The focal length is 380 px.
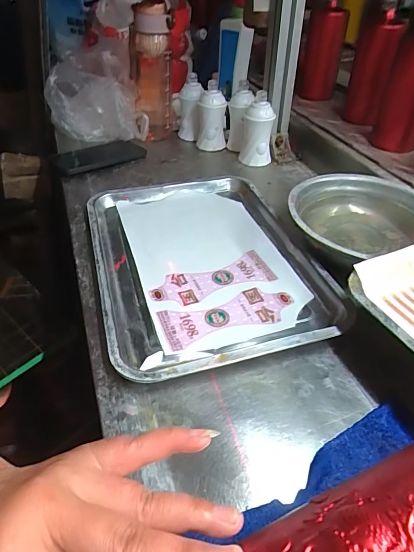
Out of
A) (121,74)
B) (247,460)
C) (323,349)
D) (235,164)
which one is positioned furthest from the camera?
(121,74)

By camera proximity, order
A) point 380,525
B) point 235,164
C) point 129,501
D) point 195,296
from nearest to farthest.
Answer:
point 380,525, point 129,501, point 195,296, point 235,164

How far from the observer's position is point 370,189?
0.557m

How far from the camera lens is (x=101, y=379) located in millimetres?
346

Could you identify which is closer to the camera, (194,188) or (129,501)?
(129,501)

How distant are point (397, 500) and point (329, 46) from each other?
984 millimetres

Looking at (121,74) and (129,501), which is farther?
(121,74)

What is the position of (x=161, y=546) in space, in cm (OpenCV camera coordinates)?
(-1.9, 11.4, 15.8)

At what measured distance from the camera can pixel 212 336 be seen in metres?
0.389

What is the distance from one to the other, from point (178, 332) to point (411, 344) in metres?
0.214

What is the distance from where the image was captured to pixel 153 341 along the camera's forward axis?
37.9 centimetres

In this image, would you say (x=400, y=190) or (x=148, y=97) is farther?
(x=148, y=97)

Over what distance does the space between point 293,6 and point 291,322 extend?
0.516m

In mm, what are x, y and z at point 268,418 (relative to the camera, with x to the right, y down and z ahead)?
(54, 124, 328)

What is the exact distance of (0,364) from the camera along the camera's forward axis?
526 millimetres

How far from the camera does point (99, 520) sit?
165mm

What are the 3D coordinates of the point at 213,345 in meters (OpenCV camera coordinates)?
(0.007, 0.070, 0.380)

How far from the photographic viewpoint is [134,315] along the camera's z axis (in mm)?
411

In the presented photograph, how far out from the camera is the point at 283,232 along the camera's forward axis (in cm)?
51.8

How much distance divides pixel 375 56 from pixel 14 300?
2.648 ft

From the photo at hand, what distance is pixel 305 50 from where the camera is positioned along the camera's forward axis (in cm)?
88.6

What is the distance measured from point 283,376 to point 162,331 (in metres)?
0.130

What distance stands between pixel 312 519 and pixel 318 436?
0.506 feet
